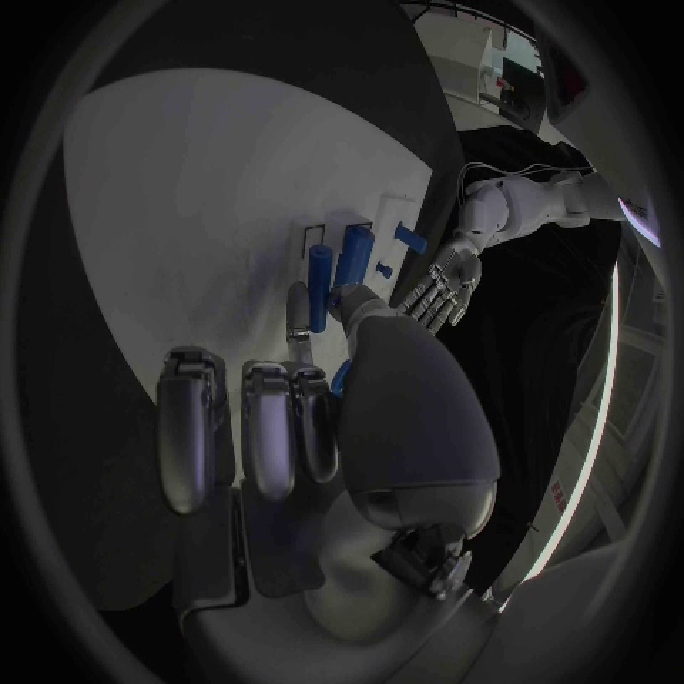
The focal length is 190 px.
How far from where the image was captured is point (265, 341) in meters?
0.158

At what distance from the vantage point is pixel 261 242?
0.109m

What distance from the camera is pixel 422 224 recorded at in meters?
0.358

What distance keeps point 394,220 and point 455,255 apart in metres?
0.193

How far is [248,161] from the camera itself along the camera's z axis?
76 mm

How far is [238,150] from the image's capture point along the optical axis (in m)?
0.069

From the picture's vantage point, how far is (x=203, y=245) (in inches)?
3.13

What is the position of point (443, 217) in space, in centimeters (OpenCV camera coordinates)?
(32.7, -30.7, 49.0)

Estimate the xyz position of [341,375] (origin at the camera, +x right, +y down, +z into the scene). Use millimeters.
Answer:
(7, 49, 349)

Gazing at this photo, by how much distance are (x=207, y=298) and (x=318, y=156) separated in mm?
102

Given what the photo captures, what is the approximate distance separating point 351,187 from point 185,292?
0.141m

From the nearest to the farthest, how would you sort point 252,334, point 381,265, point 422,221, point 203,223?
1. point 203,223
2. point 252,334
3. point 381,265
4. point 422,221

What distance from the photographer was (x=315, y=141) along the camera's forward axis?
0.321ft

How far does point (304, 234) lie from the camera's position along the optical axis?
0.433 feet

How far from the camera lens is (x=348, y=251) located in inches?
5.80

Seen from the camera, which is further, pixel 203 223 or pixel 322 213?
pixel 322 213

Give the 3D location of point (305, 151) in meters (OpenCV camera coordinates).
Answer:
(-0.020, -0.096, 0.097)

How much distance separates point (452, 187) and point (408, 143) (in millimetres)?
398

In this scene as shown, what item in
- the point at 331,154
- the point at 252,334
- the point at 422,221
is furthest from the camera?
the point at 422,221

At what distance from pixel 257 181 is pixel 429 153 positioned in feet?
0.953

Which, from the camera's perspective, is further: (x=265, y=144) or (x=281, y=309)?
(x=281, y=309)

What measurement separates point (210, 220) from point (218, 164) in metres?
0.023
